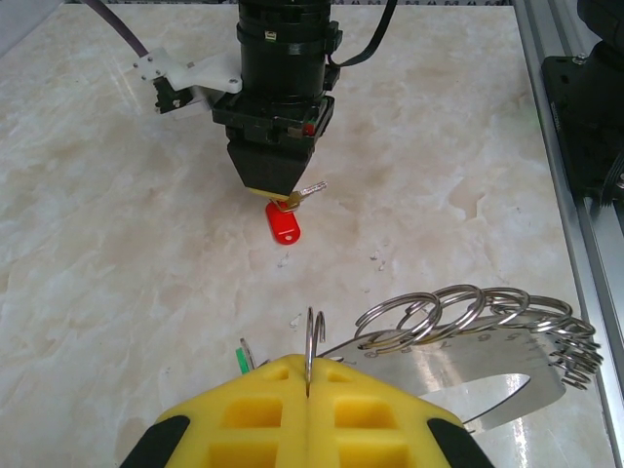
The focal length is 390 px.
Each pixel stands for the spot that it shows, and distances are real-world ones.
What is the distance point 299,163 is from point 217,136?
0.595 feet

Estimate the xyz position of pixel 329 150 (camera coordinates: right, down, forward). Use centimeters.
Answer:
(2.3, -8.5, 37.8)

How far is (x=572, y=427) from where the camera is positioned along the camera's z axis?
0.224 meters

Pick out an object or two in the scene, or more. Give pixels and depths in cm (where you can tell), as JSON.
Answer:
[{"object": "keyring", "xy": [487, 356]}, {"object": "marble table", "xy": [118, 245], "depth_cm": 33.2}]

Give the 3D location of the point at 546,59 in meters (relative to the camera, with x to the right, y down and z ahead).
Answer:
(0.267, -0.197, 0.421)

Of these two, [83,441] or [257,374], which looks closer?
[257,374]

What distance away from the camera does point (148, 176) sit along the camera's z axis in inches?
14.87

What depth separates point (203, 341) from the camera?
0.274 m

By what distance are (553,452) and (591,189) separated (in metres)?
0.213

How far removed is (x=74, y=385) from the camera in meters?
0.264

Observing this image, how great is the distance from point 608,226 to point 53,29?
760 mm

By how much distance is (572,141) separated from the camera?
34.5 centimetres

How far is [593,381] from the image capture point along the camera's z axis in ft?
0.777

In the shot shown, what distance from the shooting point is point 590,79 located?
13.07 inches

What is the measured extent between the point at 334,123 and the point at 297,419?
0.369m

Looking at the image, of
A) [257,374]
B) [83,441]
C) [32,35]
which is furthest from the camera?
[32,35]

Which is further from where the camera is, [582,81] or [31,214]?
[31,214]

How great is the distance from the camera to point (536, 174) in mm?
338
